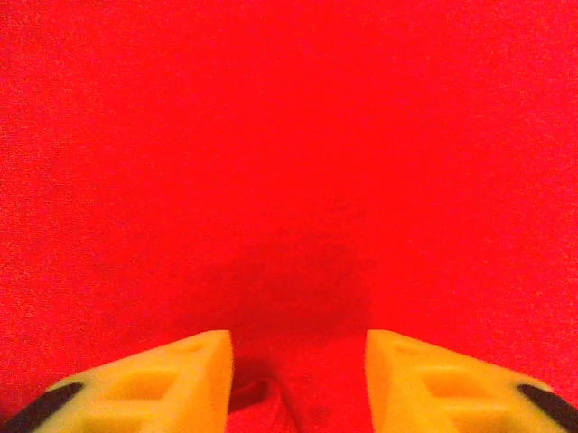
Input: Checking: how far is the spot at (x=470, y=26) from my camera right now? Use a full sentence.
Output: Looking through the camera, the spot at (x=470, y=26) is about 0.099 m away.
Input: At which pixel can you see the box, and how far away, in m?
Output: I'd need a view that shows the box, and this one doesn't.
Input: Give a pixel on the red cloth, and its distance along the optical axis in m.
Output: (x=289, y=179), 0.102 m
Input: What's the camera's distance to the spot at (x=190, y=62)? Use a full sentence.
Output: Seen from the camera, the spot at (x=190, y=62) lies at a depth of 0.100 m.
